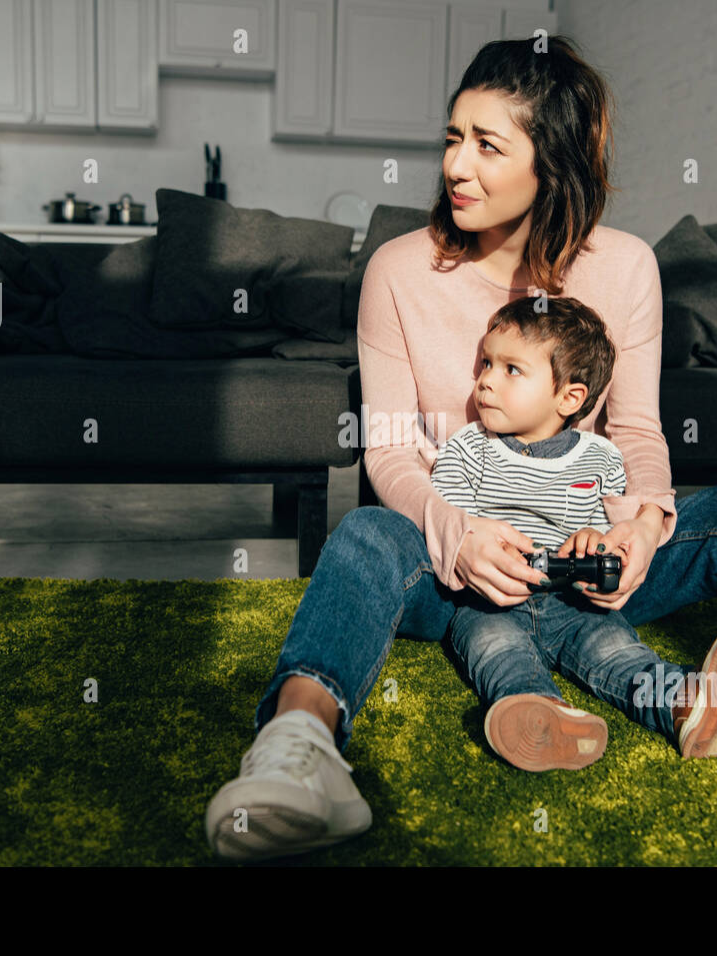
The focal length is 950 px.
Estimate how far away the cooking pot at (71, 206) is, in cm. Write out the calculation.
Endpoints: (41, 207), (101, 208)
Real span ≈ 30.7 cm
Span in the image = √((101 − 41)² + (208 − 207)²) = 60 px
Depth = focal length × real span ÷ span in the image = 950 × 30.7 ÷ 60 = 486.1 cm
